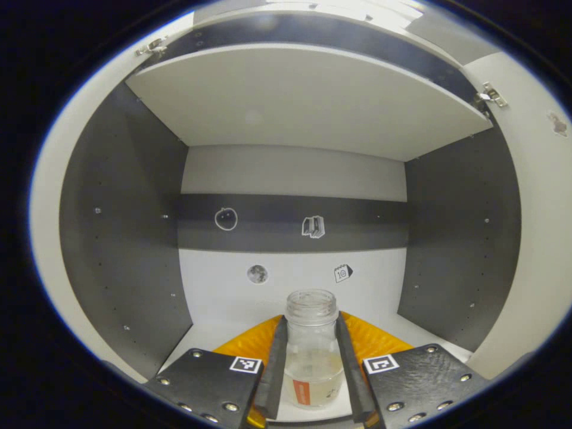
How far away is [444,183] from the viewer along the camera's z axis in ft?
0.88

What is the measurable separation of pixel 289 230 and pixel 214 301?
227 mm

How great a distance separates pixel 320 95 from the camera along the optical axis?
0.20m

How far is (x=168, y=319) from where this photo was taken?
0.24 metres

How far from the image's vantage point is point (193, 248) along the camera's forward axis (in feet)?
1.09

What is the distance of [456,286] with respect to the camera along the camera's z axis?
8.40 inches

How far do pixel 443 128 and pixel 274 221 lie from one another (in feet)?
1.19

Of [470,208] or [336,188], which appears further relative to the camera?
[336,188]

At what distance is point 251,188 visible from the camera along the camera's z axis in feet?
1.14

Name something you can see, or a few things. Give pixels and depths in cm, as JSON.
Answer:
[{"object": "white cabinet shelf", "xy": [211, 333], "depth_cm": 32.1}, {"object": "shelf board", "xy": [312, 96], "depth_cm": 20.3}]

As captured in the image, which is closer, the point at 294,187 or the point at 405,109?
the point at 405,109

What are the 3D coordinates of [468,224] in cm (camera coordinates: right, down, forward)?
(30.2, 1.8, 20.8)

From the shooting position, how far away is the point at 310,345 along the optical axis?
104mm

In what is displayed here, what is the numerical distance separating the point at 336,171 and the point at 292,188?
9.9cm

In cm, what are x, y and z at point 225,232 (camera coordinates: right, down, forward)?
(-11.3, 3.6, 34.0)

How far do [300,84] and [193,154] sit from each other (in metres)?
0.27

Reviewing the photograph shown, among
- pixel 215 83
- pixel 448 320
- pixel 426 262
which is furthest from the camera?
pixel 426 262

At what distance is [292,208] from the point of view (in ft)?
1.16
